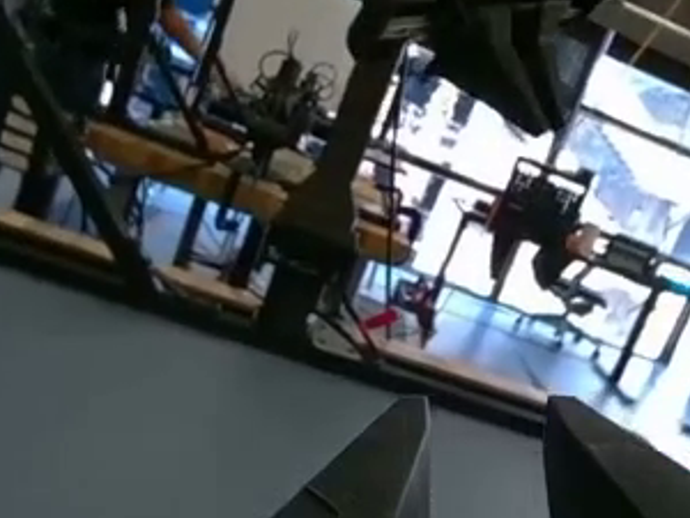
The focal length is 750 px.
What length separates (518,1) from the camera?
430 mm

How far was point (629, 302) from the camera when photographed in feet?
15.390

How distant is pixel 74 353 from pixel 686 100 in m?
4.937

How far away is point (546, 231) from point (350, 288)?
395.0 centimetres

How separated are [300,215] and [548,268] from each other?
4080 millimetres

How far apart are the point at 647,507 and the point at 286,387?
0.622m

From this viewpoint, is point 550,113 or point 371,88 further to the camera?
point 371,88

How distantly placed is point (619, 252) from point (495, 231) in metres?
0.868

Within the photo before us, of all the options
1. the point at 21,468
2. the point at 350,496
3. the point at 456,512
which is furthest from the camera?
the point at 456,512

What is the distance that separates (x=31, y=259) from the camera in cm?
79.5

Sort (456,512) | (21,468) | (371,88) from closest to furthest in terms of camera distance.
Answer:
(21,468), (456,512), (371,88)

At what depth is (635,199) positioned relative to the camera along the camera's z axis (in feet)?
15.919

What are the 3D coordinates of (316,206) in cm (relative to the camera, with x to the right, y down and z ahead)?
(-2.5, -5.1, 74.6)

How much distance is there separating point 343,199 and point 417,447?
657 mm

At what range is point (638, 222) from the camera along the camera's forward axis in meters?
4.862

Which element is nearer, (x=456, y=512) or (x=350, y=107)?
(x=456, y=512)

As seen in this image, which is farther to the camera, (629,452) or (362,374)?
(362,374)

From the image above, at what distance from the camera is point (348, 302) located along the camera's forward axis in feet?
2.610

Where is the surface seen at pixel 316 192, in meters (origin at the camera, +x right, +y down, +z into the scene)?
(-0.025, -0.064, 0.745)

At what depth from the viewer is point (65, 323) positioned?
2.150 feet

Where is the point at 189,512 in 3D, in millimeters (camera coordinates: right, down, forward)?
(-88, 145, 434)

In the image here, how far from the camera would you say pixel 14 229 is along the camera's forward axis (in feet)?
2.760

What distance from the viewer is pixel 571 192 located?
447.8cm
